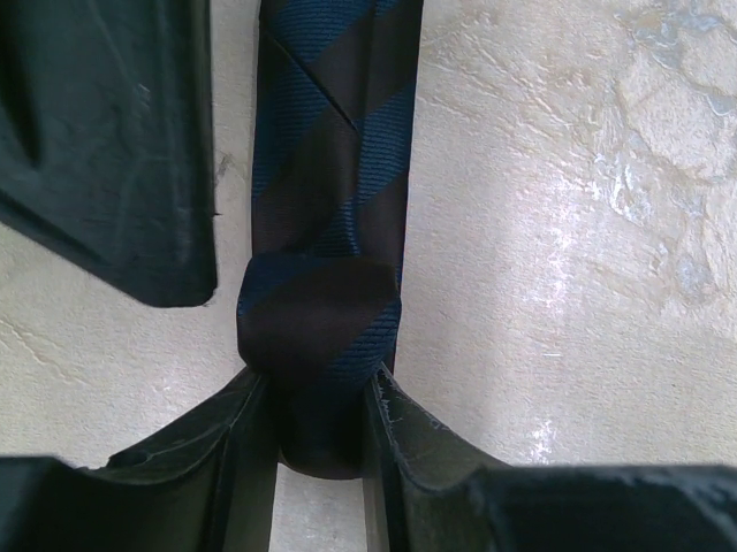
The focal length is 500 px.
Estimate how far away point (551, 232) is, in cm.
15.4
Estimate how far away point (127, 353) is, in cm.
16.1
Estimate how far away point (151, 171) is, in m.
0.070
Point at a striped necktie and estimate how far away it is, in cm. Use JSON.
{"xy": [337, 45], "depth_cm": 13.5}
